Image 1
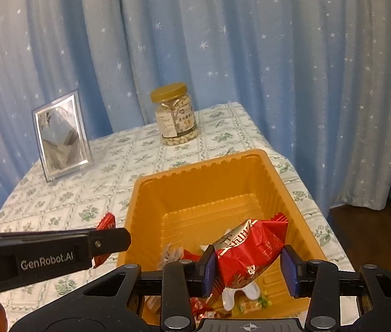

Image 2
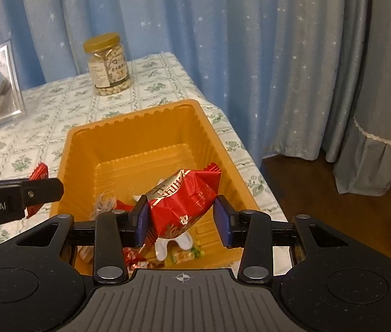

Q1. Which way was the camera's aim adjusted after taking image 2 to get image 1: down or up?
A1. Up

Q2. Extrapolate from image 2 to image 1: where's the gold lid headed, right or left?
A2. Right

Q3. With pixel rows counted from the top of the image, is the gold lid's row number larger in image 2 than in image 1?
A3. No

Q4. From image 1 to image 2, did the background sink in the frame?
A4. No

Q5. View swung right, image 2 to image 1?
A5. No

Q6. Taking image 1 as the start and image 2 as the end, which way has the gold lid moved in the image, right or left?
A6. Left

